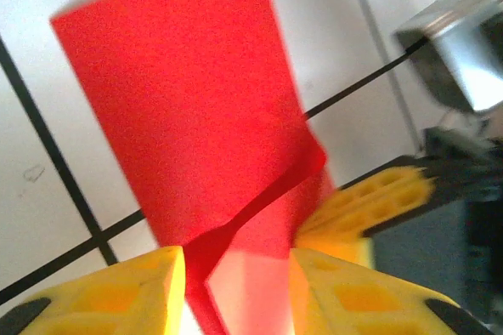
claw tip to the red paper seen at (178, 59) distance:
3 inches
